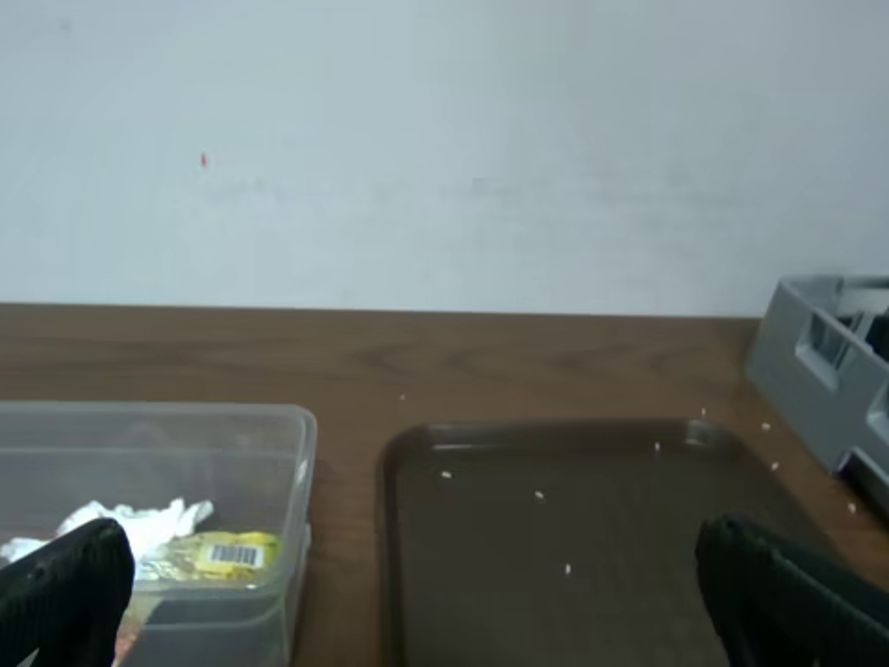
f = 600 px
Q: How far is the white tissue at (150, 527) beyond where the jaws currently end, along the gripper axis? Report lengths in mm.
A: Looks like 207 mm.
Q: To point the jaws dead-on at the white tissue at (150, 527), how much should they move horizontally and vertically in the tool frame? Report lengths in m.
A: It's 0.164 m to the left and 0.196 m down.
